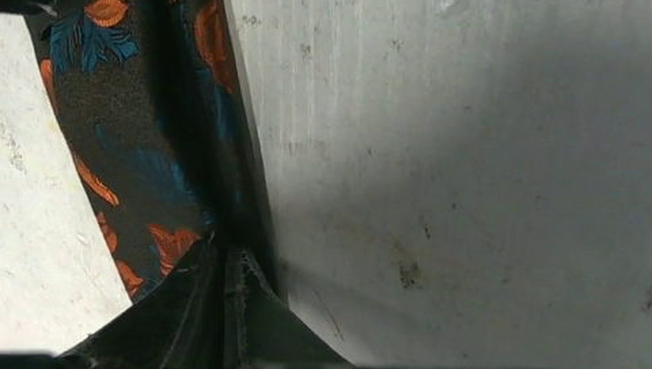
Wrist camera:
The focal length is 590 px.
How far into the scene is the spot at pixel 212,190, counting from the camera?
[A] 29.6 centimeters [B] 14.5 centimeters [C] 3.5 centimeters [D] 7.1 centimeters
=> [B] 14.5 centimeters
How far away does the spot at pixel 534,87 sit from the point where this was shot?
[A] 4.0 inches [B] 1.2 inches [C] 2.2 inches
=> [A] 4.0 inches
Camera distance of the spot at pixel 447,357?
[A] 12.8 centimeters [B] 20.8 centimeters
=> [A] 12.8 centimeters
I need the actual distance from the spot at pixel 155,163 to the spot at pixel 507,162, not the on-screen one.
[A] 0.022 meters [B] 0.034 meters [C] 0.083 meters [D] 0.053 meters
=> [C] 0.083 meters
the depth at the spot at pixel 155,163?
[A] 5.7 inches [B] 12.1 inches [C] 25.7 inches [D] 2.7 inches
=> [A] 5.7 inches
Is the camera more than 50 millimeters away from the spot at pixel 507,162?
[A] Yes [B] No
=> [A] Yes
